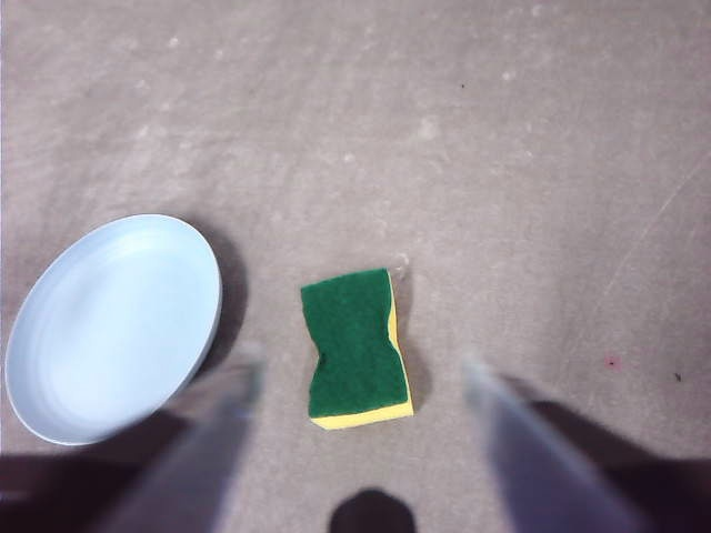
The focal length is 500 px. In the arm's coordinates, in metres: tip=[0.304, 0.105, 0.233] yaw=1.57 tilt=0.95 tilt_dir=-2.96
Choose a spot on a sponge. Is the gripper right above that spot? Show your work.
Sponge: at (356, 345)
Spot straight below the gripper: (444, 488)
Gap right in the picture ≈ -0.051 m
Gap up in the picture ≈ 0.086 m
Picture right, in the arm's axes = (cos(yaw), sin(yaw)) = (cos(1.57), sin(1.57)) = (0.001, 1.000)
Picture up, in the arm's axes = (-sin(yaw), cos(yaw)) = (-1.000, 0.001)
Move = gap right × picture right + gap up × picture up = -0.051 × (0.001, 1.000) + 0.086 × (-1.000, 0.001) = (-0.086, -0.051) m
Goal = tip + move = (0.304, 0.105) + (-0.086, -0.051) = (0.218, 0.054) m
Length of the move = √((-0.086)² + (-0.051)²) = 0.100 m
Lined up (within 0.02 m)? 0.100 ≥ 0.02, so no
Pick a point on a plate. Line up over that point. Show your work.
Plate: at (110, 327)
Spot straight below the gripper: (444, 488)
Gap right in the picture ≈ -0.281 m
Gap up in the picture ≈ 0.138 m
Picture right, in the arm's axes = (cos(yaw), sin(yaw)) = (cos(1.57), sin(1.57)) = (0.001, 1.000)
Picture up, in the arm's axes = (-sin(yaw), cos(yaw)) = (-1.000, 0.001)
Move = gap right × picture right + gap up × picture up = -0.281 × (0.001, 1.000) + 0.138 × (-1.000, 0.001) = (-0.138, -0.281) m
Goal = tip + move = (0.304, 0.105) + (-0.138, -0.281) = (0.166, -0.176) m
Length of the move = √((-0.138)² + (-0.281)²) = 0.313 m
Lined up before moving (within 0.02 m)? 0.313 ≥ 0.02, so no
